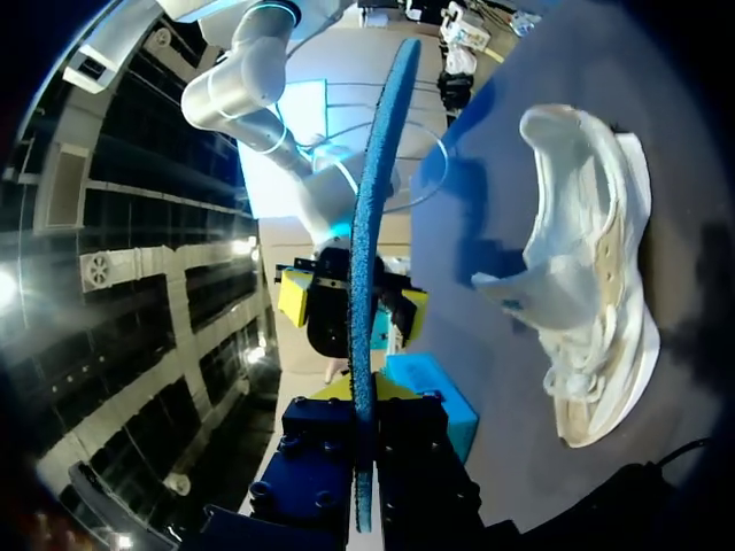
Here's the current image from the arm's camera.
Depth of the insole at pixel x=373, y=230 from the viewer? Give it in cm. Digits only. 6.9
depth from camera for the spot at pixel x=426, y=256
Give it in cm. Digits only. 78.8
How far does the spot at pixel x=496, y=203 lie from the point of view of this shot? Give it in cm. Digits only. 35.9
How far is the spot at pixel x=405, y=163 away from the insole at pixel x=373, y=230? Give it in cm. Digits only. 222.7
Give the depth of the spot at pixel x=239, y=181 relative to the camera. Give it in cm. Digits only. 485.4
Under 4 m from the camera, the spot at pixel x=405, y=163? Yes
